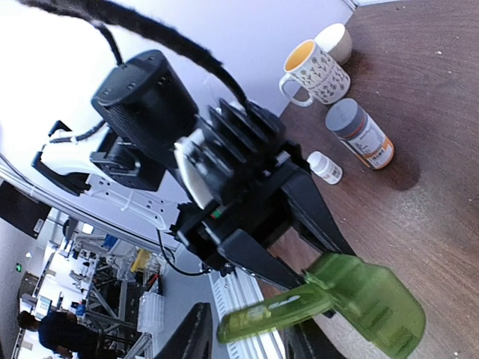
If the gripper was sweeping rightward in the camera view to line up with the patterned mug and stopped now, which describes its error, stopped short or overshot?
Stopped short.
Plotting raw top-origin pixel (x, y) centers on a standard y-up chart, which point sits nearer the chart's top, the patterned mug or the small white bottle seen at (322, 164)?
The small white bottle.
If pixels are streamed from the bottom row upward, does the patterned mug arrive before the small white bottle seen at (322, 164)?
No.
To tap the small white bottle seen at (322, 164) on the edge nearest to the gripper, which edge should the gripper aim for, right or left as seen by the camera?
Left.
